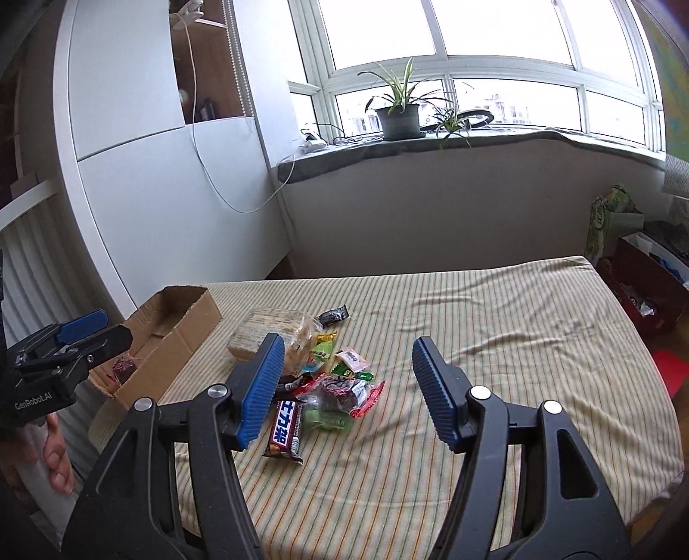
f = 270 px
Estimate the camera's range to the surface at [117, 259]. Around 361 millimeters
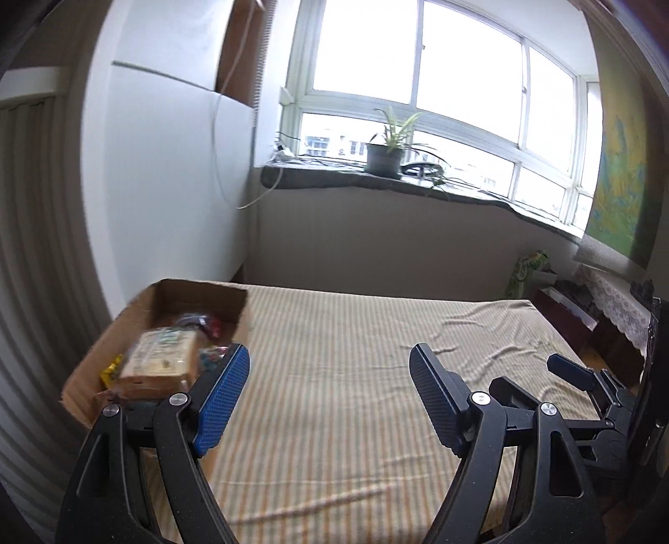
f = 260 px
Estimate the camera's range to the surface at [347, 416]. Around 255 millimeters
